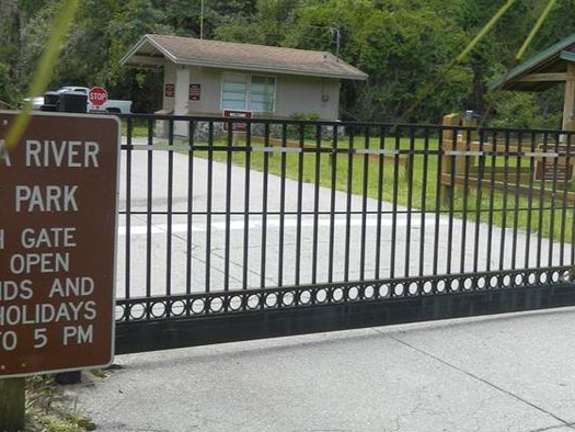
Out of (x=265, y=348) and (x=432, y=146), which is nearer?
(x=265, y=348)

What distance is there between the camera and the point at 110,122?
12.6 feet

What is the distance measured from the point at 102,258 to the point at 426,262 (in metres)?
5.73

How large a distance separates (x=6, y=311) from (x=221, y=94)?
86.2ft

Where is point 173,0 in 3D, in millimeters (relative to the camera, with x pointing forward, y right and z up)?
(32948, -4667, 8803)

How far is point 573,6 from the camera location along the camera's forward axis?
274 centimetres

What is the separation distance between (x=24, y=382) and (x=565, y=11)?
2.93 meters

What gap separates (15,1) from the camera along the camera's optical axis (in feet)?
78.1

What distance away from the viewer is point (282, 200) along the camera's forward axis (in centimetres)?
548

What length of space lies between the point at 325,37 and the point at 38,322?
2911 centimetres

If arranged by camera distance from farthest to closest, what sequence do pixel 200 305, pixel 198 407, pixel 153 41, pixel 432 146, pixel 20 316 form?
pixel 153 41, pixel 432 146, pixel 200 305, pixel 198 407, pixel 20 316

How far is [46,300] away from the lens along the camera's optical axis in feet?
12.3

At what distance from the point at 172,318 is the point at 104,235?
1.23 meters

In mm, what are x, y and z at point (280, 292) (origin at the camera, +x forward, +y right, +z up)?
(5380, -45, -506)

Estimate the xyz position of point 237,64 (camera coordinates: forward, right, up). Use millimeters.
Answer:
(28474, -1785, 5351)

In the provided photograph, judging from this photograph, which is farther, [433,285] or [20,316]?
[433,285]

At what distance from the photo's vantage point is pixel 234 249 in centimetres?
911

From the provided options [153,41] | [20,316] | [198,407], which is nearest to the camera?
[20,316]

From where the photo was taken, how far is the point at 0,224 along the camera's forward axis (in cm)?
359

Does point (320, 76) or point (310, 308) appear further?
point (320, 76)

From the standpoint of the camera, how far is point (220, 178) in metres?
14.7

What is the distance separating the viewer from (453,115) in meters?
12.6

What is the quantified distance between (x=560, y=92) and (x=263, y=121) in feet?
55.7
